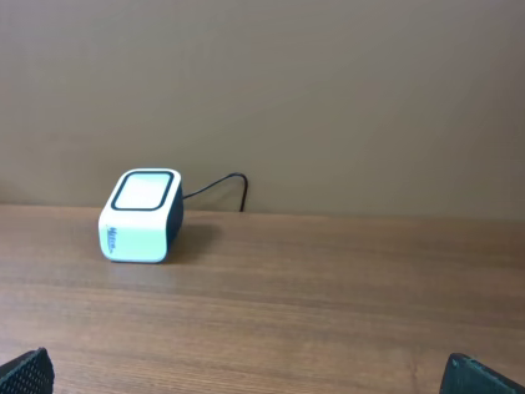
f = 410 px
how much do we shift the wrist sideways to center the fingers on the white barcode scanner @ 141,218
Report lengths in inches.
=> left 5.2 inches
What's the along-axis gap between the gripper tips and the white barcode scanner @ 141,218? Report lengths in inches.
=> 15.0 inches
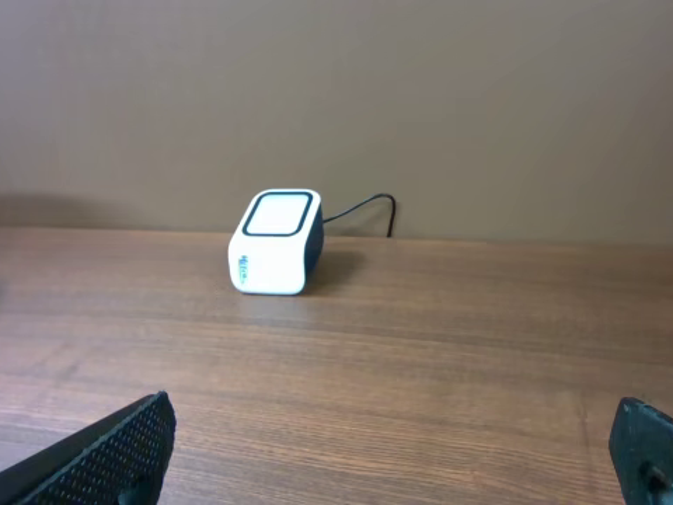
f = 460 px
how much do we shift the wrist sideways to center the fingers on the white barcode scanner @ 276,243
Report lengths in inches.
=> left 5.1 inches
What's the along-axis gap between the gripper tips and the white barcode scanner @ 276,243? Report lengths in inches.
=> 15.1 inches
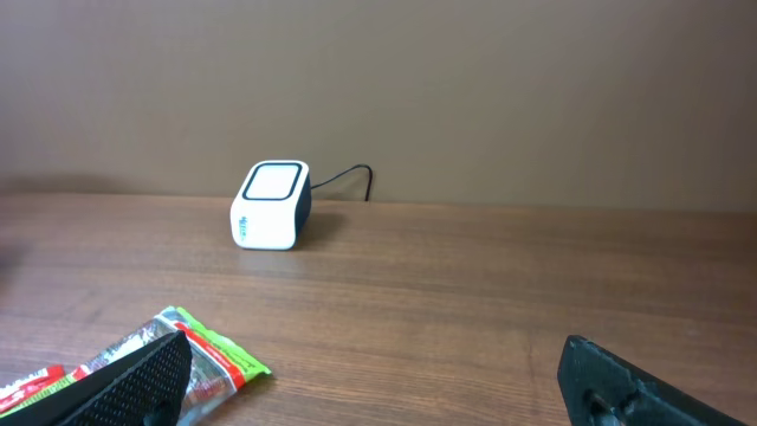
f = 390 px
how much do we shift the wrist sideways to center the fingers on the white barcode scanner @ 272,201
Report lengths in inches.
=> left 5.4 inches
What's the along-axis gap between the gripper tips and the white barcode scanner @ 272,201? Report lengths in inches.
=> 15.4 inches
